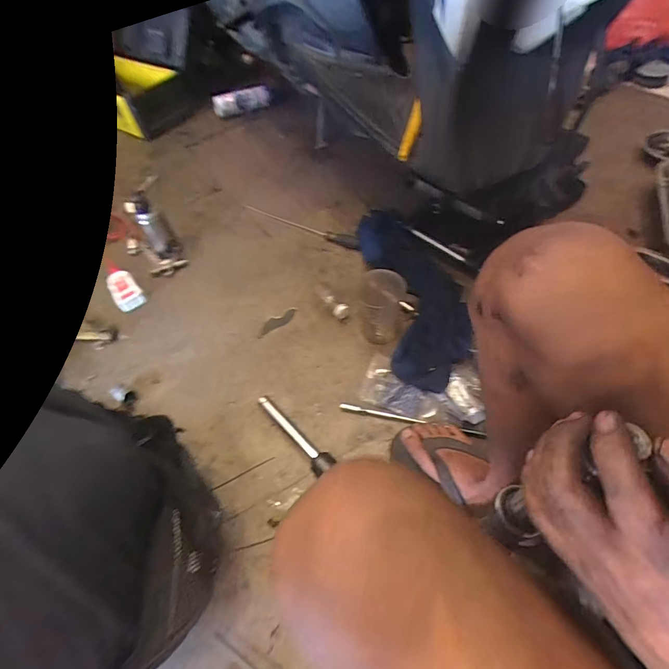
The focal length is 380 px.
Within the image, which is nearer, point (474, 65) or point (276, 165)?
point (474, 65)

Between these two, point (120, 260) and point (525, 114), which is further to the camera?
point (120, 260)

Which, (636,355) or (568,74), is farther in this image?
(568,74)

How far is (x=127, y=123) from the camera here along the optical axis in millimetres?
1515

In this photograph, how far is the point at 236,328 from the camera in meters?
0.878

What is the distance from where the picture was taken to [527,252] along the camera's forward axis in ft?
0.814

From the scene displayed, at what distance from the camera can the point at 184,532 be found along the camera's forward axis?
1.497 feet

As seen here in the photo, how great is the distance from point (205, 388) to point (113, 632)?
455 mm

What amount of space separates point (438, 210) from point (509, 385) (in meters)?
0.635

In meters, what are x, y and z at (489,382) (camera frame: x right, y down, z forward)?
(0.136, 0.042, 0.333)

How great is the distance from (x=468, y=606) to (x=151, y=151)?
5.771ft

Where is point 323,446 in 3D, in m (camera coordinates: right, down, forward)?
(-0.019, 0.203, 0.689)

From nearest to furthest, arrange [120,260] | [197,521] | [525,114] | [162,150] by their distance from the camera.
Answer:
1. [197,521]
2. [525,114]
3. [120,260]
4. [162,150]

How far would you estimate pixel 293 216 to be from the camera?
1.128 meters

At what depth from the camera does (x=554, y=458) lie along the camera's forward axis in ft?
0.616

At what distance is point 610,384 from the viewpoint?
0.243 m

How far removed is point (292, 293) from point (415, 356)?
0.357 metres

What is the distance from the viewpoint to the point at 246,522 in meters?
0.611

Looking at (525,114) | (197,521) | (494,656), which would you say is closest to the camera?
(494,656)

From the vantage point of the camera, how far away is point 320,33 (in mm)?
945

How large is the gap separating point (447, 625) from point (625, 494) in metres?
0.098

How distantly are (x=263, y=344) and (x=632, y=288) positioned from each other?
69.0cm

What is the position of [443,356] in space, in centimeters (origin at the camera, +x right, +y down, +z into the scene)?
(21.0, 4.3, 73.0)
